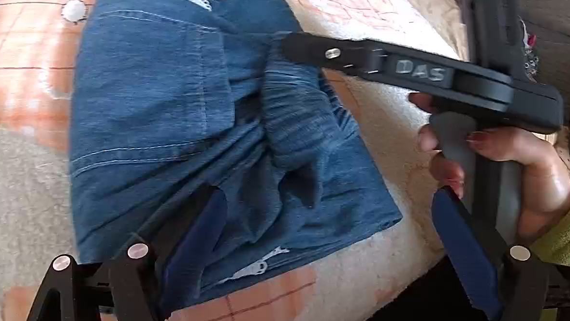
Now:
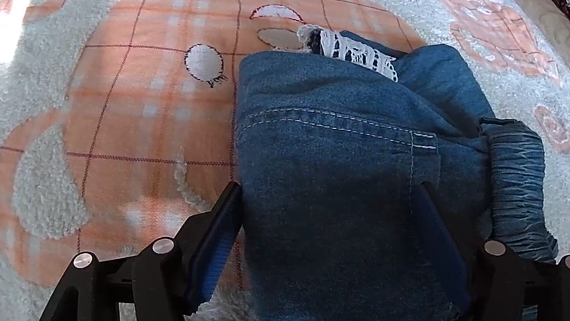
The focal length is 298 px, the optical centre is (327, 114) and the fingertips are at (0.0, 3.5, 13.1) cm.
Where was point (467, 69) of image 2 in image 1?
[287, 10]
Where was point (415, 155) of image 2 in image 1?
[198, 34]
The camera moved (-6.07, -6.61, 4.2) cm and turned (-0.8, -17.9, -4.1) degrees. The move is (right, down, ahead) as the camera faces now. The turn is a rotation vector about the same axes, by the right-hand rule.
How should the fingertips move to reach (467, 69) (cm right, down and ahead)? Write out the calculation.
In image 1: (287, 10)
Lens distortion: too large to triangulate
Estimated depth ≈ 21.5 cm
Right of the camera ≈ 11.1 cm
Down from the camera ≈ -3.5 cm
From the fingertips = (right, down, depth) - fingertips = (11.1, -3.5, 21.5) - (0.0, 3.5, 13.1) = (11.1, -7.0, 8.4) cm
Would the fingertips close on that exact spot? no
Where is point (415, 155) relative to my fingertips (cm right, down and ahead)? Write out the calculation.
In image 1: (198, 34)
Lens distortion: too large to triangulate
Estimated depth ≈ 12.2 cm
Right of the camera = (x - centre x) × depth / focal length = (415 - 327) × 12.2 / 298 = 3.6 cm
Down from the camera = (y - centre y) × depth / focal length = (155 - 114) × 12.2 / 298 = 1.7 cm
From the fingertips = (right, down, depth) - fingertips = (3.6, 1.7, 12.2) - (0.0, 3.5, 13.1) = (3.6, -1.8, -0.9) cm
Would the fingertips close on that exact spot? no
